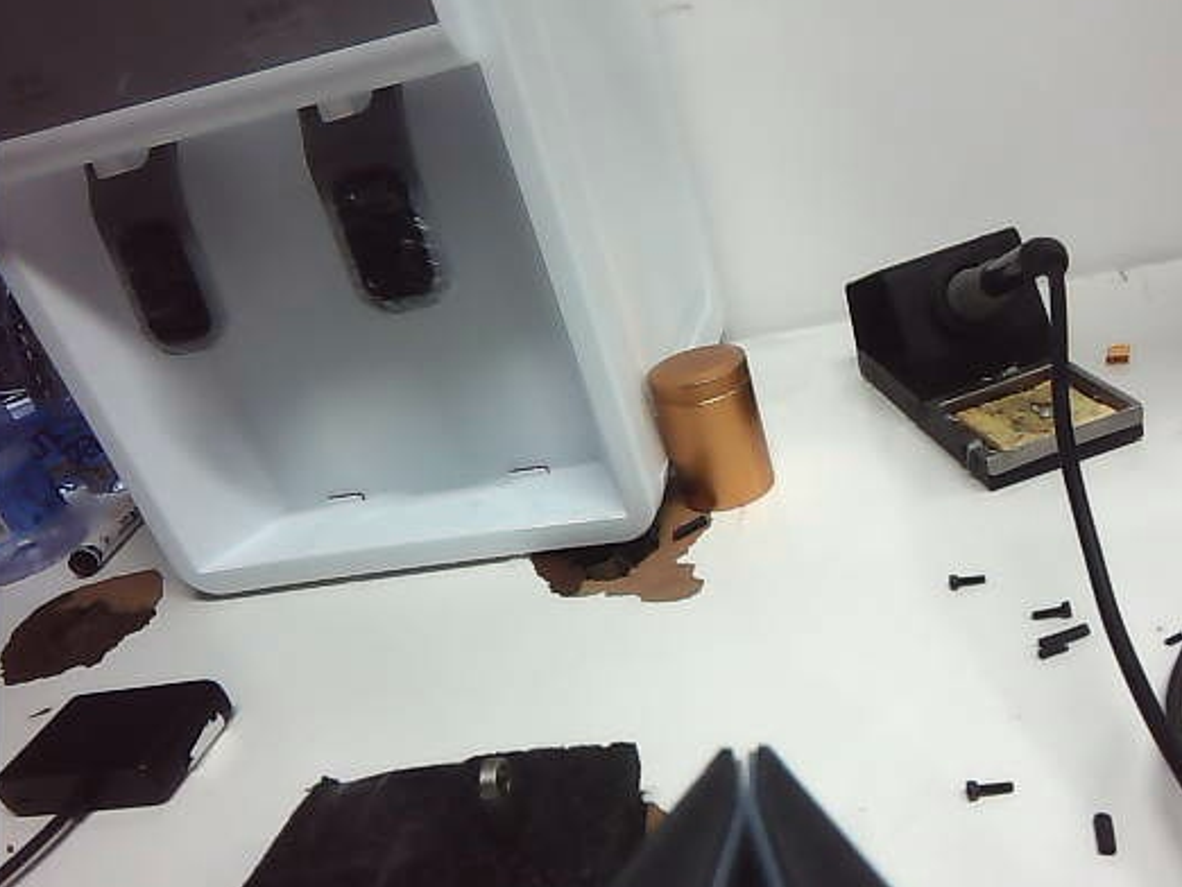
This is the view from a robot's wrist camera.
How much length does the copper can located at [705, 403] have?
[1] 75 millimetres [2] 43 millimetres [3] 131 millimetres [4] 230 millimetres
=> [1] 75 millimetres
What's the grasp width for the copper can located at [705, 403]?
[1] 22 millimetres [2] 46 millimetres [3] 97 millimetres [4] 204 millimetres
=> [2] 46 millimetres
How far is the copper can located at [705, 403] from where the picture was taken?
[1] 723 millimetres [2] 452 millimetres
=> [2] 452 millimetres
